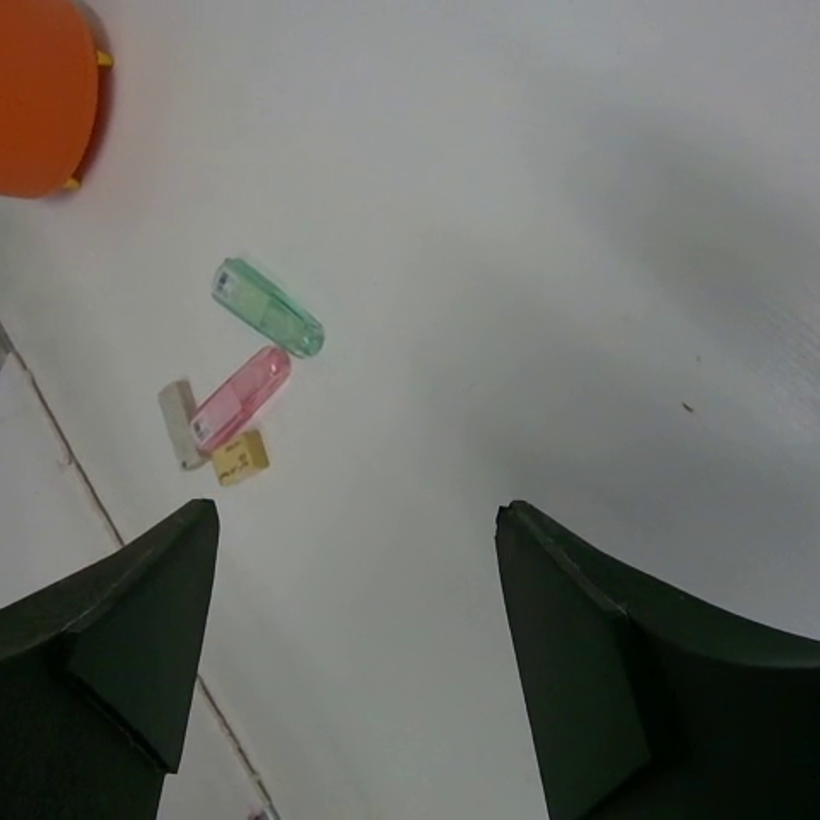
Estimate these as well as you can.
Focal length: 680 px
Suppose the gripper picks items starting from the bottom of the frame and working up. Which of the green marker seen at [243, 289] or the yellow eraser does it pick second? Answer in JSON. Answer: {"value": "the green marker"}
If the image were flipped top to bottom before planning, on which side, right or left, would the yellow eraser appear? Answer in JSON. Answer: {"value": "left"}
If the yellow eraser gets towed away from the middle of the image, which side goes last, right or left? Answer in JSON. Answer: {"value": "right"}
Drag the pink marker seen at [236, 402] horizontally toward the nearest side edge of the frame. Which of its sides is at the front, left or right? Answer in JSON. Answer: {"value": "left"}
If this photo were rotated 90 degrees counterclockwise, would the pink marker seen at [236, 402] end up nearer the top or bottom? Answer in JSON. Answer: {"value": "bottom"}
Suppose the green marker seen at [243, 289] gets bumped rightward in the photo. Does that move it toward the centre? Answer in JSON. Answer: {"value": "yes"}
